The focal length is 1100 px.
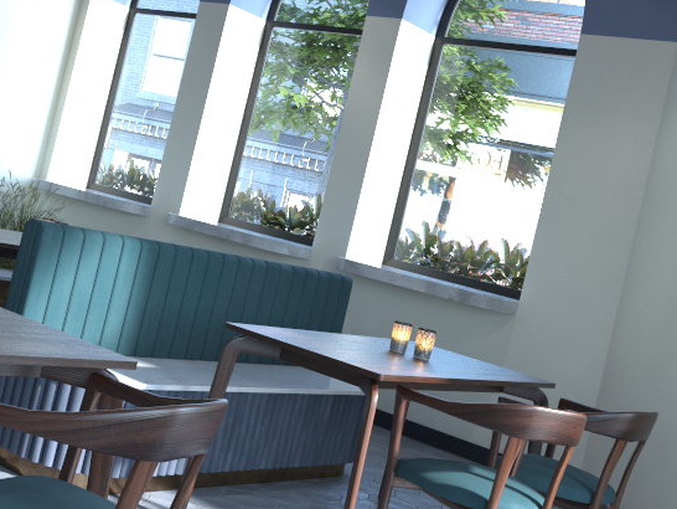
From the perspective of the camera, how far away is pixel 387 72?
7535mm

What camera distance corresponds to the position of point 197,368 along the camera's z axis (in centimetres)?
483

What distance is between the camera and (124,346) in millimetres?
4623

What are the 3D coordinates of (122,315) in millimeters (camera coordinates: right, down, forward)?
(-905, 257, 4572)

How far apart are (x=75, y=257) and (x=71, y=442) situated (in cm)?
231

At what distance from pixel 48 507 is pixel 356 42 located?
21.1ft

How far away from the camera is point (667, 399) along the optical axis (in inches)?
227

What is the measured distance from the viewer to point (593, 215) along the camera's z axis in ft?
21.8

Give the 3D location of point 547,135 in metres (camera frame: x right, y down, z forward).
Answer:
(1.38, -0.79, 7.39)

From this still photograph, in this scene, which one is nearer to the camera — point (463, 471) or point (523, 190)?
point (463, 471)

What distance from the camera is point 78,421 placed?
81.1 inches

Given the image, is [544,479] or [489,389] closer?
[544,479]

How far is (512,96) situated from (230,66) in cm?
231

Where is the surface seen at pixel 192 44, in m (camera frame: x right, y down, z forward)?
(-1.15, -1.66, 8.57)

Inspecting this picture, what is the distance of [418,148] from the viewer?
790cm

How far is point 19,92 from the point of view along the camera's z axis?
9.04m

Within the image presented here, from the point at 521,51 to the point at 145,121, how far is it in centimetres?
350

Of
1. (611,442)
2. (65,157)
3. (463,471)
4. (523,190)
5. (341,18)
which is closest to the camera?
(463,471)

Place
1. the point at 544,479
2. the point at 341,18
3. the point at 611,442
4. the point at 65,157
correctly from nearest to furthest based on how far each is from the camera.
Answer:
the point at 544,479 < the point at 611,442 < the point at 341,18 < the point at 65,157

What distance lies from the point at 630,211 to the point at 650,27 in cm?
109

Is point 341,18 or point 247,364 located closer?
point 247,364

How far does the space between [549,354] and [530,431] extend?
316cm

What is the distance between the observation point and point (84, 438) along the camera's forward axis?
206 cm
